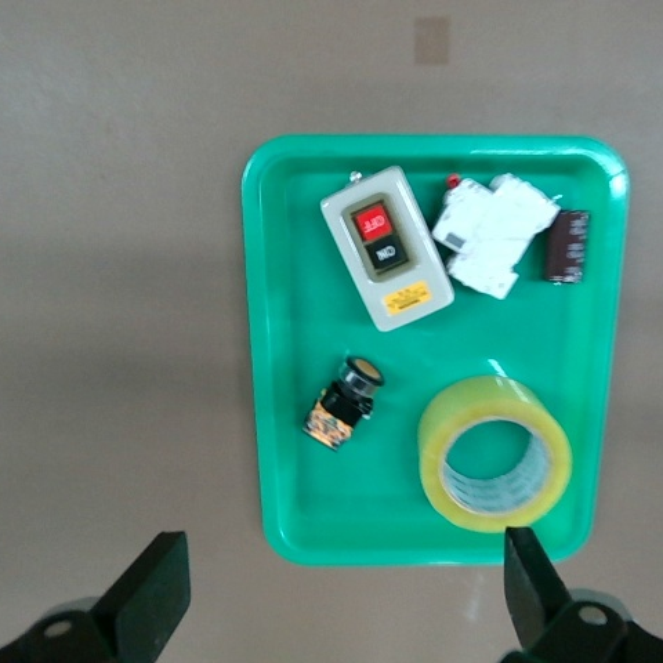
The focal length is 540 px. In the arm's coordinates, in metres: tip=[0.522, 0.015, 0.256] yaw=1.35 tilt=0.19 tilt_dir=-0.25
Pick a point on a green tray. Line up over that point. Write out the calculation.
Green tray: pixel (258, 347)
Where the gripper would land: (370, 327)
Gap right in the image ≈ -0.081 m
Gap up in the image ≈ -0.007 m
Image right, in the arm's axes = (cos(yaw), sin(yaw)) = (cos(1.35), sin(1.35)) = (0.219, 0.976)
Image up, in the arm's axes = (-sin(yaw), cos(yaw)) = (-0.976, 0.219)
Move = gap right × image right + gap up × image up = -0.081 × (0.219, 0.976) + (-0.007) × (-0.976, 0.219) = (-0.011, -0.081) m
Goal = tip + move = (0.522, 0.015) + (-0.011, -0.081) = (0.511, -0.066) m
Distance to move = √((-0.011)² + (-0.081)²) = 0.082 m
Lined up before the move (within 0.02 m)? 0.082 ≥ 0.02, so no
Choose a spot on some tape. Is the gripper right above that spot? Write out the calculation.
Tape: pixel (493, 455)
Where the gripper would land: (370, 327)
Gap right in the image ≈ 0.100 m
Gap up in the image ≈ -0.112 m
Image right, in the arm's axes = (cos(yaw), sin(yaw)) = (cos(1.35), sin(1.35)) = (0.219, 0.976)
Image up, in the arm's axes = (-sin(yaw), cos(yaw)) = (-0.976, 0.219)
Move = gap right × image right + gap up × image up = 0.100 × (0.219, 0.976) + (-0.112) × (-0.976, 0.219) = (0.131, 0.073) m
Goal = tip + move = (0.522, 0.015) + (0.131, 0.073) = (0.653, 0.088) m
Distance to move = √(0.131² + 0.073²) = 0.150 m
Lined up (within 0.02 m)? 0.150 ≥ 0.02, so no
